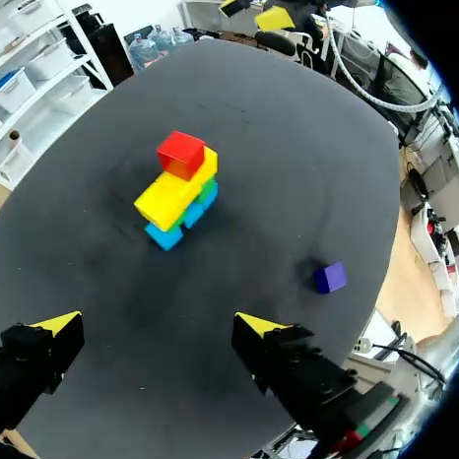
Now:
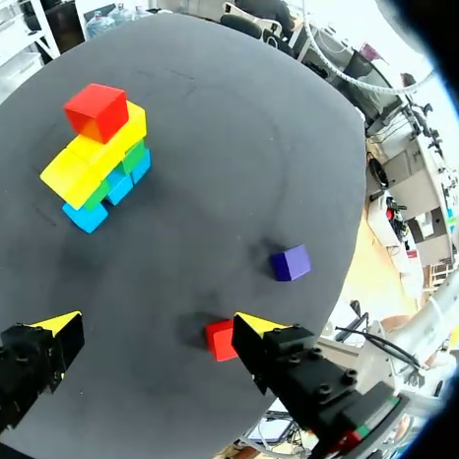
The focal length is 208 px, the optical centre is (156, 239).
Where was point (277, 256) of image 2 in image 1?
[318, 272]
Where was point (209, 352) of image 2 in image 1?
hidden
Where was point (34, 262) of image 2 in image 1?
[115, 274]
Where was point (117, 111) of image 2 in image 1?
[199, 156]
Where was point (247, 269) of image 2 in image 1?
[295, 283]
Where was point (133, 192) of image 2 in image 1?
[203, 217]
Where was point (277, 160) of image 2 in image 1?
[320, 186]
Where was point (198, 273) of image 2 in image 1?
[256, 286]
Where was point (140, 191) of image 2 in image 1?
[209, 216]
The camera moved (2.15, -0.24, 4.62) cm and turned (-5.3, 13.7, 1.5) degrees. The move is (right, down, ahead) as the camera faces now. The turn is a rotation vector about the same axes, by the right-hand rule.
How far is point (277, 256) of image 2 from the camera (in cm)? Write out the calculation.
Same point in image 1: (318, 272)
Lens distortion: too large to triangulate
Depth ≈ 18.9 cm
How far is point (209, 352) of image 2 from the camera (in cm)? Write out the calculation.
Same point in image 1: hidden, so can't triangulate
Depth ≈ 18.6 cm
